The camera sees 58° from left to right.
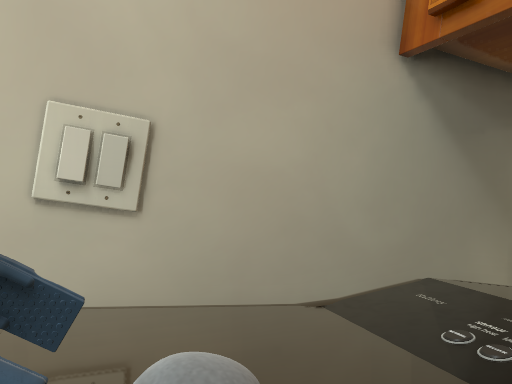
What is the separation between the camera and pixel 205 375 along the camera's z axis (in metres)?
0.186

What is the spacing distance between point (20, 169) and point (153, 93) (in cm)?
19.0

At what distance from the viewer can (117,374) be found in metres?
0.330

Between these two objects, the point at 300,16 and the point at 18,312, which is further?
the point at 300,16

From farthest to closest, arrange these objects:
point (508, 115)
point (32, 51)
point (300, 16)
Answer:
point (508, 115), point (300, 16), point (32, 51)

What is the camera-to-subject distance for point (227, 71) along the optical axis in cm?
64.8

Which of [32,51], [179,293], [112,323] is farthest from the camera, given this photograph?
[179,293]

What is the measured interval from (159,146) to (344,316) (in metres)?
0.321

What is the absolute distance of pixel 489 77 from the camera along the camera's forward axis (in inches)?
31.83

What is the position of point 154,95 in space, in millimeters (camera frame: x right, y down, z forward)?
(-135, -129, 614)

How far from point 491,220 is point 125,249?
2.047 ft

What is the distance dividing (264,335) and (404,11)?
574mm

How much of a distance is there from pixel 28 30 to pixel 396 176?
564 millimetres

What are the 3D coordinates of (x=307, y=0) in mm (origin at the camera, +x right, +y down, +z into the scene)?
(77, -286, 688)

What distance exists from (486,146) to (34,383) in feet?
2.738

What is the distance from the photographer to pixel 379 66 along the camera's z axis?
2.401ft

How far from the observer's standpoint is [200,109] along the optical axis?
635 millimetres

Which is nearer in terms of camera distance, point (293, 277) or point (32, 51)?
point (32, 51)

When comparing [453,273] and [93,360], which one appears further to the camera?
[453,273]

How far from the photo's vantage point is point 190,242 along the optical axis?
0.633 metres

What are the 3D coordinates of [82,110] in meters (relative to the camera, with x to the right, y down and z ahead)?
(-0.218, -0.102, 0.578)

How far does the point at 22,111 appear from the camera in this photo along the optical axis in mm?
561

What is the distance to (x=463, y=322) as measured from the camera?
48.0 cm
